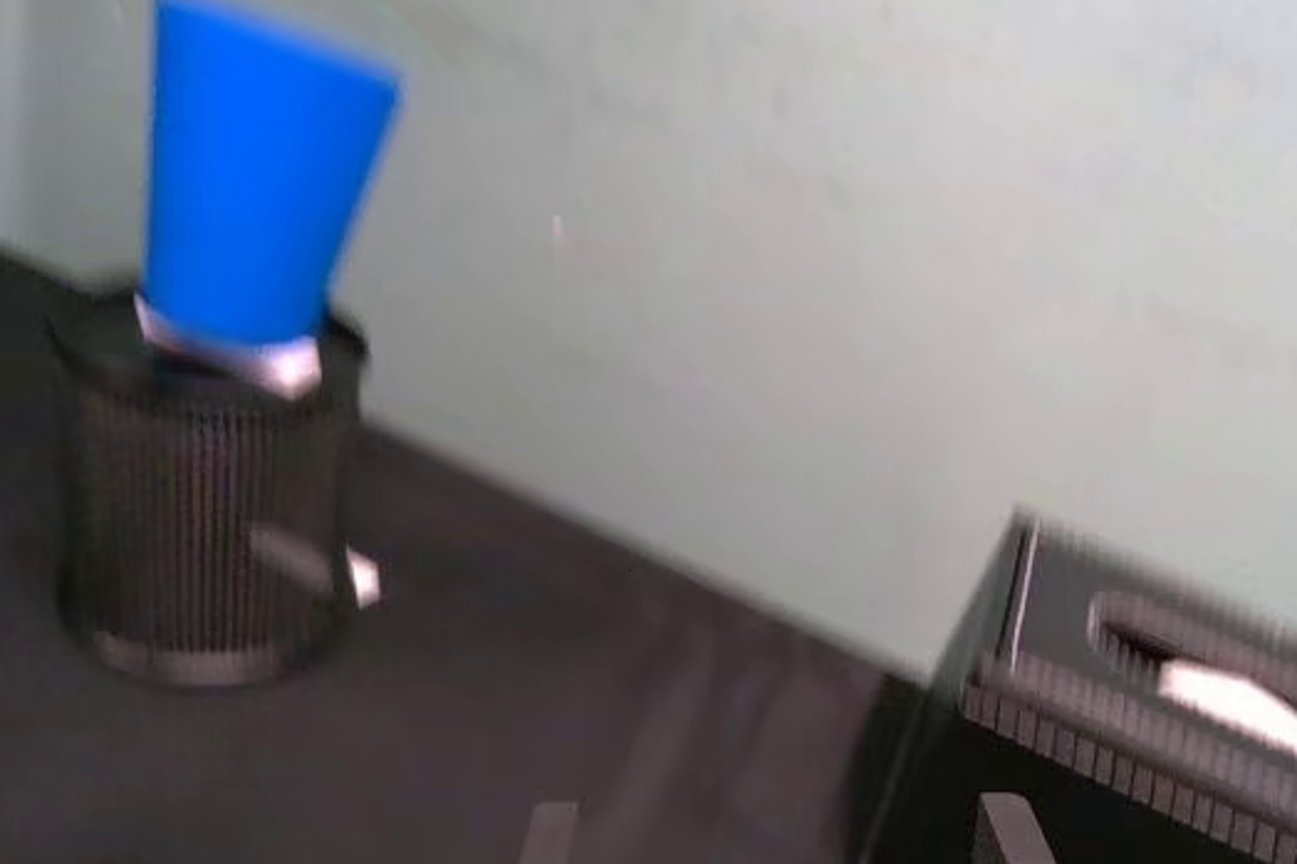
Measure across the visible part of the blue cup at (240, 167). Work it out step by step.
Real size ≈ 8.9 cm
Endpoints: (187, 353), (282, 25)
Size in the image = √((282 − 187)² + (353 − 25)²) = 341 px
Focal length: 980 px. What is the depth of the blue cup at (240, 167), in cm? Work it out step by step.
Depth = focal length × real size ÷ size in the image = 980 × 8.9 ÷ 341 = 25.6 cm
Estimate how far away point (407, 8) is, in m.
0.696
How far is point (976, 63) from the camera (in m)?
0.598
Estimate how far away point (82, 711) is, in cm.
27.3
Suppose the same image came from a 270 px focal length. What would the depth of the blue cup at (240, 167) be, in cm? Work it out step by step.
Depth = focal length × real size ÷ size in the image = 270 × 8.9 ÷ 341 = 7.0 cm
